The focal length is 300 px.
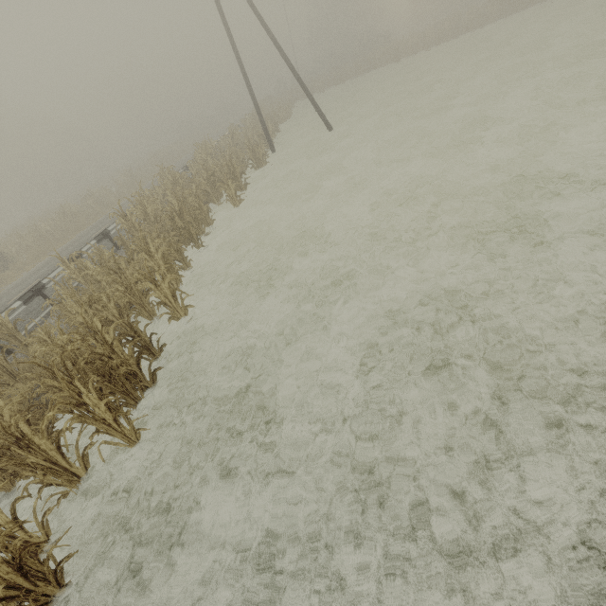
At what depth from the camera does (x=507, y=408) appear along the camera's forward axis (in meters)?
3.58

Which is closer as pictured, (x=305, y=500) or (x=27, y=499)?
(x=305, y=500)

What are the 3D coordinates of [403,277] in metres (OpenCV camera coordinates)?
(2.01, -0.50, 6.04)

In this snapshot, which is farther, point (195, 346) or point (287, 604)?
point (195, 346)

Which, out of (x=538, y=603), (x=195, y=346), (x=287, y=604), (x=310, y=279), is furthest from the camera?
(x=310, y=279)

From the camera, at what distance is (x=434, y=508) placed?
10.2 feet

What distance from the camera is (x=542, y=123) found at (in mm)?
9211

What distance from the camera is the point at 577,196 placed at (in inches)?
240

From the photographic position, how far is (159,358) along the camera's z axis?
6.36 metres

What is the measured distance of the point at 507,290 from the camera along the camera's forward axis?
193 inches

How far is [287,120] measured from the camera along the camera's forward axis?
30.0m

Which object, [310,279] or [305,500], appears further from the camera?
[310,279]

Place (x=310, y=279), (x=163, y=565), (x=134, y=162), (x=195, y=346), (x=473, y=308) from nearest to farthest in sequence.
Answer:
1. (x=163, y=565)
2. (x=473, y=308)
3. (x=195, y=346)
4. (x=310, y=279)
5. (x=134, y=162)

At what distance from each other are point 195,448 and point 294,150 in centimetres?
1913

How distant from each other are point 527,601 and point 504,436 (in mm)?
1384

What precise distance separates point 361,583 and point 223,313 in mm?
5629

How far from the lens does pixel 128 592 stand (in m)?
3.48

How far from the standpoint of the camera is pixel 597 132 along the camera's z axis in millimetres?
7688

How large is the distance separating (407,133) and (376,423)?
1339 centimetres

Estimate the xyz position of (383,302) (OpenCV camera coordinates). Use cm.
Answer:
(152, -1, 570)
